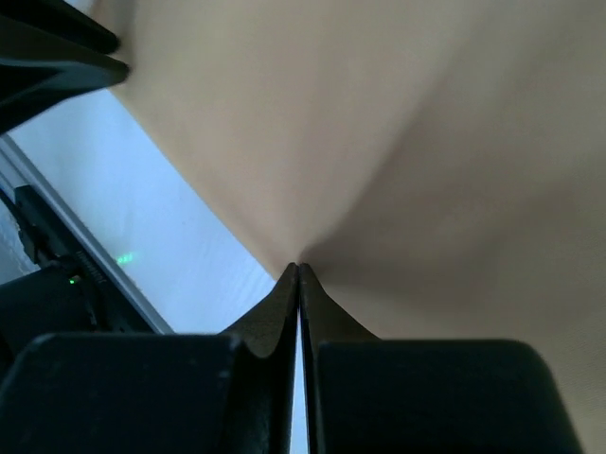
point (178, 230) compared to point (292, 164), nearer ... point (292, 164)
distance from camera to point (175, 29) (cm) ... 14.5
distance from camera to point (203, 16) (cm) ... 13.5
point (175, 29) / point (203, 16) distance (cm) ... 1.7
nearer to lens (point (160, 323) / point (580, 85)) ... point (580, 85)
